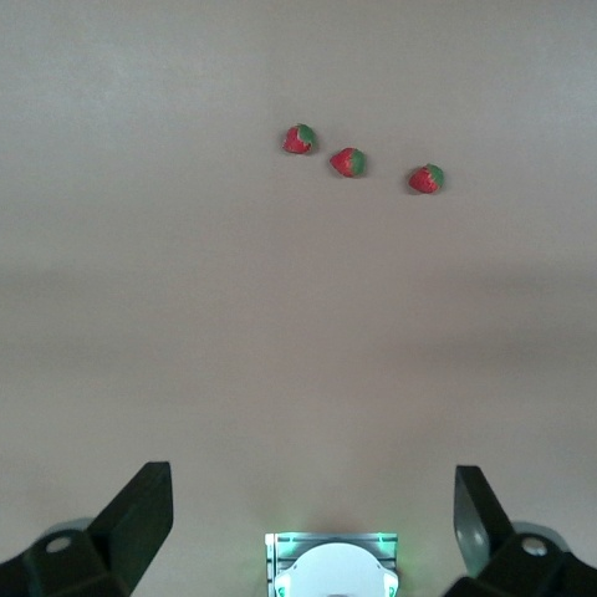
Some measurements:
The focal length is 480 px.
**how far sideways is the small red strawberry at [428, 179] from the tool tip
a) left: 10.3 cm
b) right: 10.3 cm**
b

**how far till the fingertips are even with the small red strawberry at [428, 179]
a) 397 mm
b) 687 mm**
a

